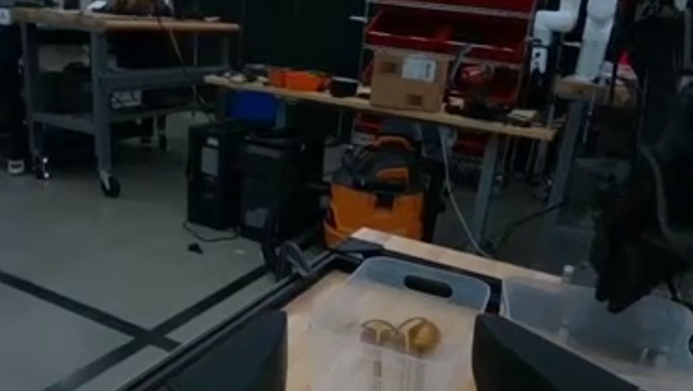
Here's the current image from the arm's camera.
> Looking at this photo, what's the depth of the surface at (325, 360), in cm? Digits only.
60.4
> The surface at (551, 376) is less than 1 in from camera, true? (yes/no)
No.
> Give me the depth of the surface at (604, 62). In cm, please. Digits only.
241.0
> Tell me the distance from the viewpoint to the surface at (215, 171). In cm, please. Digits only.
319.5
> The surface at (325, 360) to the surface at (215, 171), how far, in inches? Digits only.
106.0
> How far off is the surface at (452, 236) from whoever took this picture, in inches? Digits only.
127.7
